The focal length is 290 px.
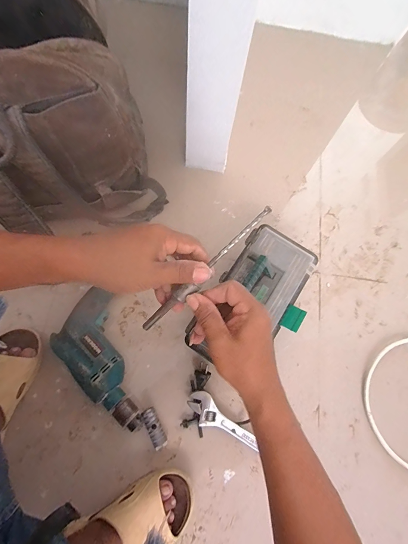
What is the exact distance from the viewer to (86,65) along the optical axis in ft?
1.17

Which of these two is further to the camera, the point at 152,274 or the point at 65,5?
the point at 65,5

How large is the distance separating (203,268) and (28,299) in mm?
503

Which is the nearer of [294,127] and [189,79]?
[189,79]

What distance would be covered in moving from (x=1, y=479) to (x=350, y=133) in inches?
40.92

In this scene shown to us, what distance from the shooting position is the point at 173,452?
1.813 feet

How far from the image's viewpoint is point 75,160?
1.485ft

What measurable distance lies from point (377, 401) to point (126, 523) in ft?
1.70

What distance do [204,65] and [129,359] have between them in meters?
0.58

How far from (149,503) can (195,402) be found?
0.17 meters

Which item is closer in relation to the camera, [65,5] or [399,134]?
[65,5]

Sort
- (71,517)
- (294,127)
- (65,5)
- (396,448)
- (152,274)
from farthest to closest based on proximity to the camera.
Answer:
(294,127) → (396,448) → (65,5) → (71,517) → (152,274)

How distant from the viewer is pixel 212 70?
519 millimetres

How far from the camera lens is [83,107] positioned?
390 millimetres

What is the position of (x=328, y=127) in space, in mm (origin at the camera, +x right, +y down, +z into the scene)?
(357, -415, 824)

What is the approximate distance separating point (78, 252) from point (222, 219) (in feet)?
1.63

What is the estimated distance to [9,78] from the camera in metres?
0.34

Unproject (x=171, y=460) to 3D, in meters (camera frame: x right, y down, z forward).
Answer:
(-0.062, 0.361, 0.549)

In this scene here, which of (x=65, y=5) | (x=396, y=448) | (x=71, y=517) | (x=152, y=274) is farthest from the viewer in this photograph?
(x=396, y=448)

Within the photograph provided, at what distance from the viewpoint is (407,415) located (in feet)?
1.94

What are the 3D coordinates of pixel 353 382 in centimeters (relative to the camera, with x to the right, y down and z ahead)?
(31.6, 23.4, 60.6)

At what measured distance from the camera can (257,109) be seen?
2.684 ft

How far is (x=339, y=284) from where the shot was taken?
26.65 inches
